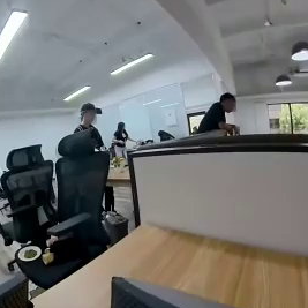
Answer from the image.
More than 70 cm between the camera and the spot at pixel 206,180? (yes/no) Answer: no
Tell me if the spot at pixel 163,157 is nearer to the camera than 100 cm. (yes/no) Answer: yes
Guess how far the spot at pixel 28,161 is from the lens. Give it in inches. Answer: 42.5 in
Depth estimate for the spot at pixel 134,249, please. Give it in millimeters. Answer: 443 mm
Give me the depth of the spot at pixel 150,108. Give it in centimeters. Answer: 553.4 cm
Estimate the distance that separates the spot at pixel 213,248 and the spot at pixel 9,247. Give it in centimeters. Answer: 244.4 cm
